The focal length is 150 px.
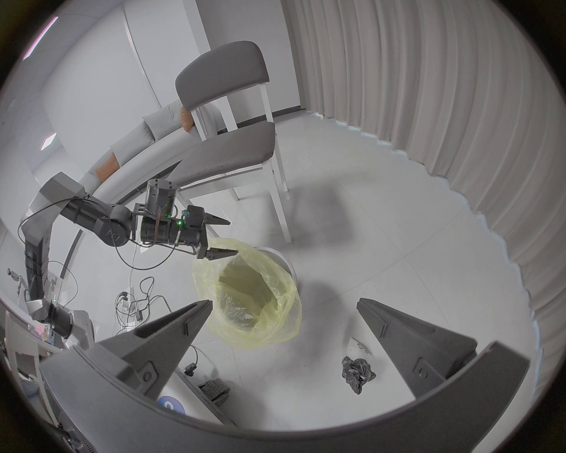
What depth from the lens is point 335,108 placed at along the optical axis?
1.445 meters

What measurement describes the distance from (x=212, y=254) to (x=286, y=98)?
268.3 cm

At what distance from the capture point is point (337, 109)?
143.2cm

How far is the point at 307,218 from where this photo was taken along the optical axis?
781 mm

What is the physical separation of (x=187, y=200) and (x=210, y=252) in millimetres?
322

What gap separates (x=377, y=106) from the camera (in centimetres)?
98.1

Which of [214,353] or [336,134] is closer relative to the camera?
[214,353]

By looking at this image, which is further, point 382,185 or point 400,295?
point 382,185

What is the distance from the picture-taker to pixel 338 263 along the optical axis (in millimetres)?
605

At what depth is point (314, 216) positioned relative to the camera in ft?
2.556

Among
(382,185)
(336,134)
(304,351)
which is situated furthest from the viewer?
(336,134)

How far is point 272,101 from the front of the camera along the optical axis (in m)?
1.971

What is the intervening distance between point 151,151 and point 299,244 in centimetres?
198.0

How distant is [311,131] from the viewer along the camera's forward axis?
1.503 m

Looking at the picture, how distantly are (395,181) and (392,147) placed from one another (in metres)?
0.483

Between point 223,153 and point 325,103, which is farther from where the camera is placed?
point 325,103

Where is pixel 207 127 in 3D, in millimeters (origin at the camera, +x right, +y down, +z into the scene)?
(-803, -1054, 1361)

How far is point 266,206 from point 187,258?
552mm

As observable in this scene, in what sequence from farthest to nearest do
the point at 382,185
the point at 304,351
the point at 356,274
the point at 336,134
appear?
the point at 336,134, the point at 382,185, the point at 356,274, the point at 304,351

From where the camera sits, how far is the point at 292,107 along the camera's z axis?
2117mm

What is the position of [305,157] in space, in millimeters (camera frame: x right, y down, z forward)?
(181, -559, 1168)

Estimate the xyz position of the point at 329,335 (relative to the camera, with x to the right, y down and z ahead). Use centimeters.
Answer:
(16.3, 37.9, 45.1)

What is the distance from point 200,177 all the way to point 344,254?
612 mm
